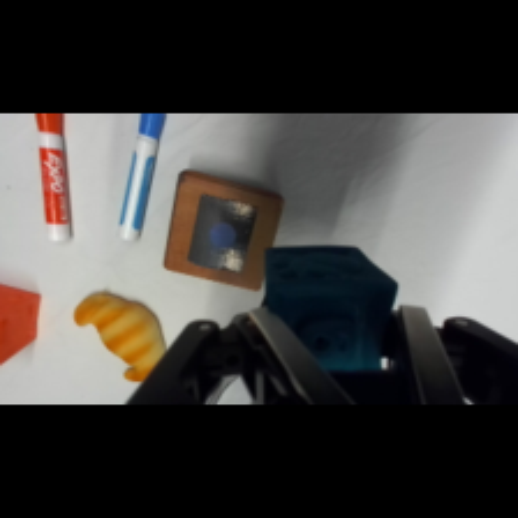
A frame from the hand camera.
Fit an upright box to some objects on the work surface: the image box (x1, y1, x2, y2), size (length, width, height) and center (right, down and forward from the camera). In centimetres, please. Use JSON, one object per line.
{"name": "blue marker", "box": [120, 113, 166, 240], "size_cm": [11.5, 2.1, 1.6], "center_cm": [-10.6, -7.4, 25.6]}
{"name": "red marker", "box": [37, 113, 72, 243], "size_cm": [11.1, 1.7, 1.6], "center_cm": [-18.3, -7.2, 25.6]}

